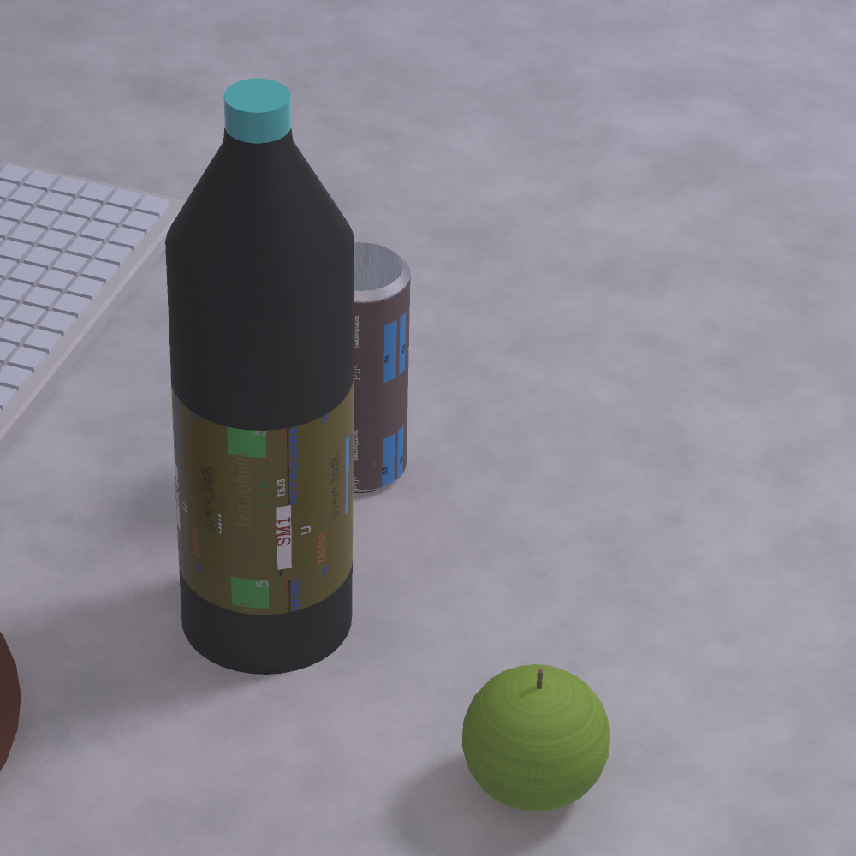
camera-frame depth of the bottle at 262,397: 1.32 m
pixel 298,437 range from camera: 1.34 m
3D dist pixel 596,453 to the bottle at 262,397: 0.31 m
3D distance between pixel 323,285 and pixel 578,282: 0.44 m
